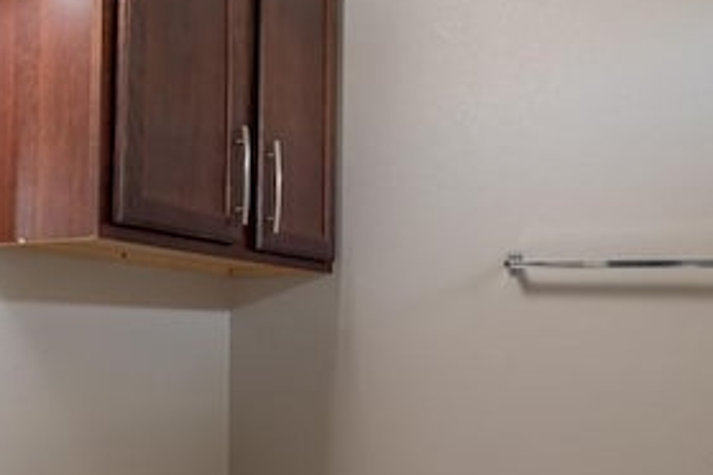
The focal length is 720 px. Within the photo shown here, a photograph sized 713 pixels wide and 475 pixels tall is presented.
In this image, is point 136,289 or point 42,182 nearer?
point 42,182

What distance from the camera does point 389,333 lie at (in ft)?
5.59

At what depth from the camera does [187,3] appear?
4.21 ft

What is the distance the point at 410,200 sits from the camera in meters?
1.72

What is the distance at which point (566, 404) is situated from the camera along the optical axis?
5.00ft

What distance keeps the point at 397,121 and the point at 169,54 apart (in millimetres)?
673

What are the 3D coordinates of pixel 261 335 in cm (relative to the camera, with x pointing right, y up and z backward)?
(-25, -26, -185)

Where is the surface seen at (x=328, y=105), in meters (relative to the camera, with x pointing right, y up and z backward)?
(-0.07, 0.31, -1.75)

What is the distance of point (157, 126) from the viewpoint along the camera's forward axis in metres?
1.19

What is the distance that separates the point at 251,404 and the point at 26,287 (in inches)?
28.3

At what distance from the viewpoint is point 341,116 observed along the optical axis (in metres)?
1.82

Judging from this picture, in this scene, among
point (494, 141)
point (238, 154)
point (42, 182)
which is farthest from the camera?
point (494, 141)

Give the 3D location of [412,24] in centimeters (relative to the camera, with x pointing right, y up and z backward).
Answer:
(13, 50, -177)

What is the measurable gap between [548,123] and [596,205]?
21 centimetres

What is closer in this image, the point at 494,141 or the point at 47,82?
the point at 47,82

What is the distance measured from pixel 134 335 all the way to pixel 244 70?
628 mm

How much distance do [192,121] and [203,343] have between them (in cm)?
71

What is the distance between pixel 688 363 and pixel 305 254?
0.82m

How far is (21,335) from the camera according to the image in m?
1.30

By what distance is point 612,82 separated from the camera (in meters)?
1.57

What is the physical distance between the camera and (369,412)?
1.70m

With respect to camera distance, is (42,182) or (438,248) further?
(438,248)

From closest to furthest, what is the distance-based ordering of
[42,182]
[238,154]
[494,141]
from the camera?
[42,182], [238,154], [494,141]
